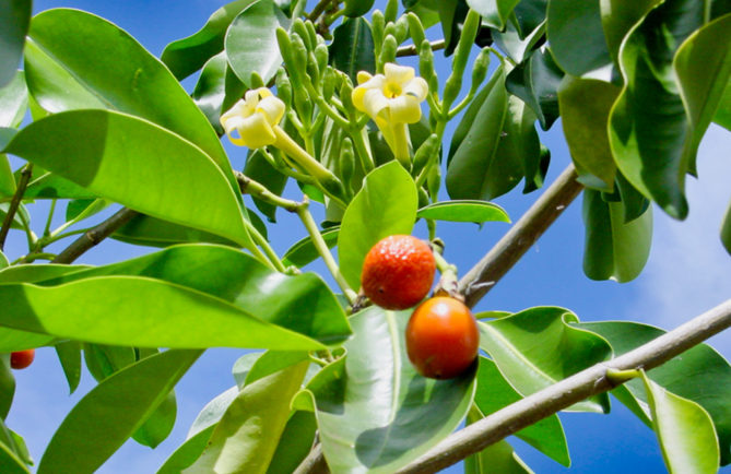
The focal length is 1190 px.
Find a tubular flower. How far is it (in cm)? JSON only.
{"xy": [392, 104], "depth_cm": 41.3}
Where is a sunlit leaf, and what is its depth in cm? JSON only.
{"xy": [543, 351], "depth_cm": 39.6}
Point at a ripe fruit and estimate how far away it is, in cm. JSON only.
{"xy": [441, 338], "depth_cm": 33.2}
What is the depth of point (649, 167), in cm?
31.6
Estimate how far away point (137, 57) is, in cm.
40.6
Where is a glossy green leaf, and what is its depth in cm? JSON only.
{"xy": [239, 291], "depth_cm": 32.6}
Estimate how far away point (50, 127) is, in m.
0.346
